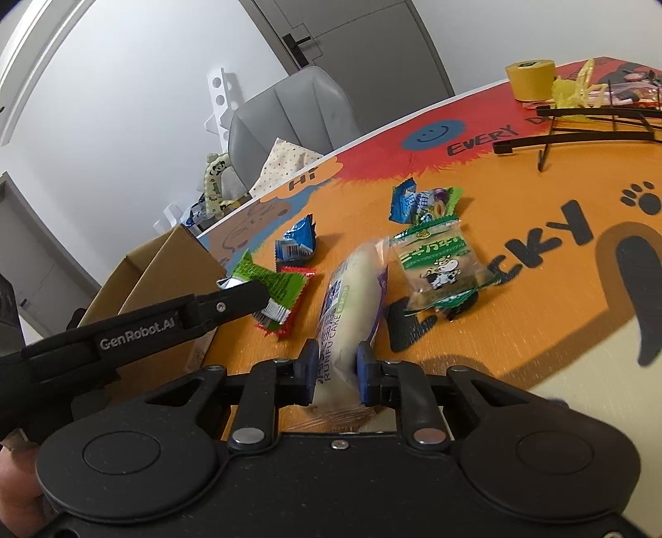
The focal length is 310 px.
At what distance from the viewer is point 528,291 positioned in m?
0.165

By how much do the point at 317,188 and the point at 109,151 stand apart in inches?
86.21

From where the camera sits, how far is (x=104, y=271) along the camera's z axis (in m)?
2.301

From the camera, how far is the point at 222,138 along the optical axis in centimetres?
168.0

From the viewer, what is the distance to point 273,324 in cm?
20.1

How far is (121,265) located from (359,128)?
772mm

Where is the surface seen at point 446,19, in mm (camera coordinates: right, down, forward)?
(531, -1262, 1078)

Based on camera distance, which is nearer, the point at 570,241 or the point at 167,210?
the point at 570,241

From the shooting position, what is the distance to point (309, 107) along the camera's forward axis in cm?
93.0

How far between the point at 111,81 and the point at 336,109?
179.3 centimetres

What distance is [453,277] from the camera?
17.3 cm

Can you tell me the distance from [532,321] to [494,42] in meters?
1.280

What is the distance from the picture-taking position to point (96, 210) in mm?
1917

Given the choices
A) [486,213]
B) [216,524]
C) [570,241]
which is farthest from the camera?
[486,213]

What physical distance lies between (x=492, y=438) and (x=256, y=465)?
4.8cm

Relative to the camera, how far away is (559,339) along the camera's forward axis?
13.5cm

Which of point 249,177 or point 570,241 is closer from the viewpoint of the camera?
point 570,241

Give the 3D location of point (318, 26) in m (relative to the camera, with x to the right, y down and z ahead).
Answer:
(-0.124, -1.441, 1.382)

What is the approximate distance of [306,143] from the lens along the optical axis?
3.341 feet

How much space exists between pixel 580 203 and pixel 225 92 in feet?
6.176

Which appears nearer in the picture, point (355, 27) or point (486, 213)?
point (486, 213)

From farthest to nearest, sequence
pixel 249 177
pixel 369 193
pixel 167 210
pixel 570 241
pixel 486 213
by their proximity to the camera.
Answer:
pixel 167 210 > pixel 249 177 > pixel 369 193 > pixel 486 213 > pixel 570 241

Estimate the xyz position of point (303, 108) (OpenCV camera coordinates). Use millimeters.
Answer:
(-121, -559, 939)
